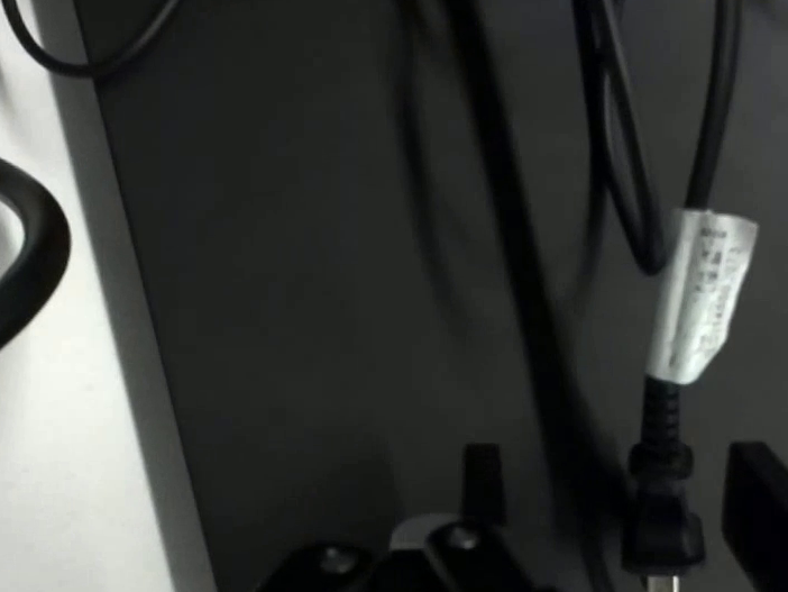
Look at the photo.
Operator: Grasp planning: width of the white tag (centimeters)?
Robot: ~1.5 centimetres
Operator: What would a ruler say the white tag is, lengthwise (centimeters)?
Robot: ~3.5 centimetres
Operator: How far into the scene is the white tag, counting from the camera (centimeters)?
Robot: ~16.4 centimetres
